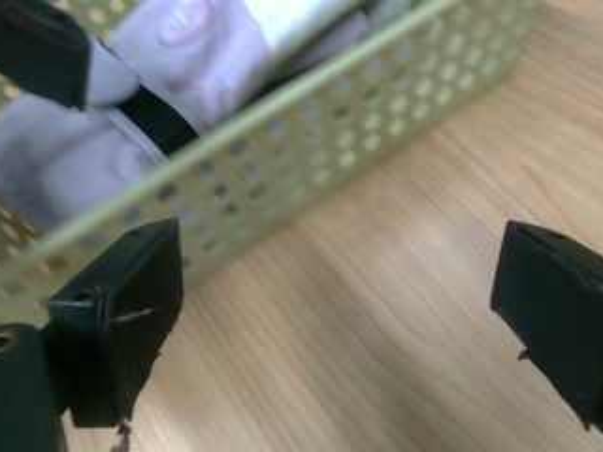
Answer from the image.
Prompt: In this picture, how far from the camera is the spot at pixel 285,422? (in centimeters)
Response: The depth of the spot at pixel 285,422 is 17 cm.

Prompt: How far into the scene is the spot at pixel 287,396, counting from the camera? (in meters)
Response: The range from the camera to the spot at pixel 287,396 is 0.17 m.

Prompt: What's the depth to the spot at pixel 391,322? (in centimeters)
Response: From the lens, the spot at pixel 391,322 is about 18 cm away.

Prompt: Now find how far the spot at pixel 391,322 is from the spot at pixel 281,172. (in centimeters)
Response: The 3D distance between the spot at pixel 281,172 and the spot at pixel 391,322 comes to 8 cm.

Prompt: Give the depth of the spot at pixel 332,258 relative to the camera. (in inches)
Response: Seen from the camera, the spot at pixel 332,258 lies at a depth of 8 in.

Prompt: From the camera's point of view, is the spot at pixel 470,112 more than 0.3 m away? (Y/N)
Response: N

